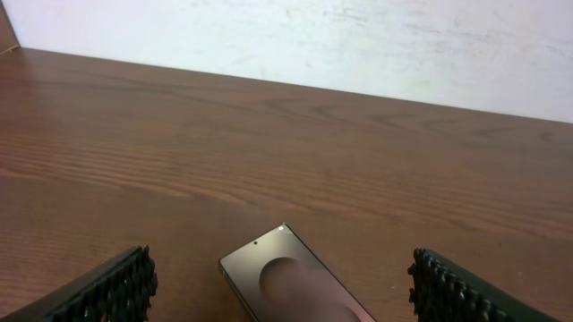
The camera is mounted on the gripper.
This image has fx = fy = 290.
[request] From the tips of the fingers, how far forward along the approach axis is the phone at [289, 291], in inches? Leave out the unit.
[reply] 4.0
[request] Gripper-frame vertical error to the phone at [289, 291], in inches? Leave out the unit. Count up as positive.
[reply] -5.3
